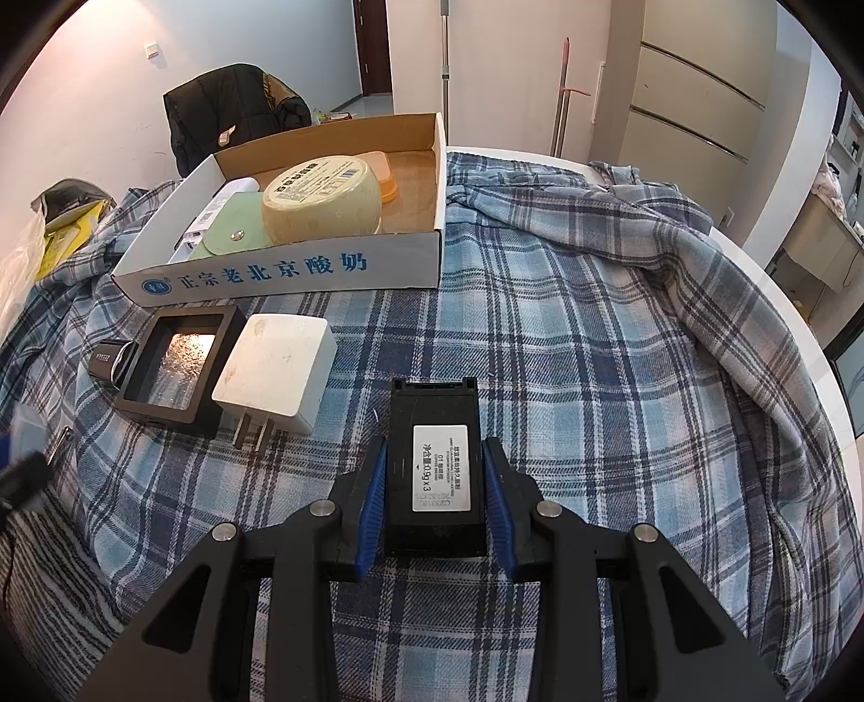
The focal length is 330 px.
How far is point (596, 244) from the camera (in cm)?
18.6
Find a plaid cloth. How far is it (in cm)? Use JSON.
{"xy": [643, 381], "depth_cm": 14.2}
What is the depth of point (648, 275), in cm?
17.6
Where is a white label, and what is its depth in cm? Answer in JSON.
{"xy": [442, 481], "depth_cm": 10.4}
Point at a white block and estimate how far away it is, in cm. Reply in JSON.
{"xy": [280, 362], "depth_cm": 12.9}
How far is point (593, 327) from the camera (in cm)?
16.0
